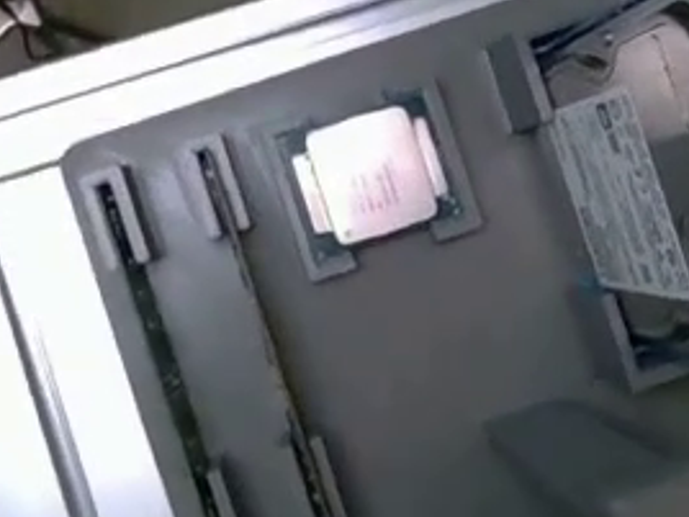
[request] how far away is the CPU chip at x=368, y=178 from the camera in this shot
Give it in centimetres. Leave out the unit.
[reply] 35.7
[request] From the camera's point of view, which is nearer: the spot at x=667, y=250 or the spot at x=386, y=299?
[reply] spot at x=667, y=250
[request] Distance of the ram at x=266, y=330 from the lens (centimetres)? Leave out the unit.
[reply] 36.1
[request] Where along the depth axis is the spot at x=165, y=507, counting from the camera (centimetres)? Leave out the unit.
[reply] 37.5
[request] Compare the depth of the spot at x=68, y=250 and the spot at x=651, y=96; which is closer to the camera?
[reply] spot at x=651, y=96
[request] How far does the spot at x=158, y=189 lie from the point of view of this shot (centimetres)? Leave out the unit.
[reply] 36.3
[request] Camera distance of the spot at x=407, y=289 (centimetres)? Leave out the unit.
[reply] 37.2
